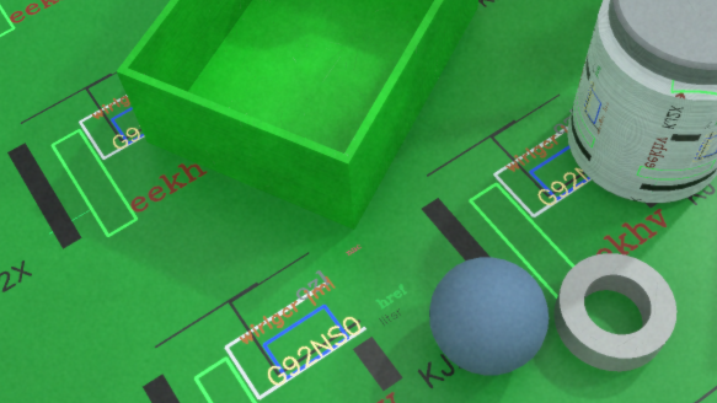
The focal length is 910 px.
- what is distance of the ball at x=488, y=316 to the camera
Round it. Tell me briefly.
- 0.42 metres.
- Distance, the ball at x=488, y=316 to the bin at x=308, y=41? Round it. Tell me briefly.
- Straight line: 0.23 metres.
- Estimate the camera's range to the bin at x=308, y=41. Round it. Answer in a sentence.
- Its depth is about 0.57 metres.
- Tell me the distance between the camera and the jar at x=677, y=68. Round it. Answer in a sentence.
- Its depth is about 0.41 metres.
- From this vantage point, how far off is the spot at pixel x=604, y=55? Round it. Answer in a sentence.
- I'd say 0.44 metres.
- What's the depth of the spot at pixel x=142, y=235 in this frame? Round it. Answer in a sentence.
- The depth is 0.51 metres.
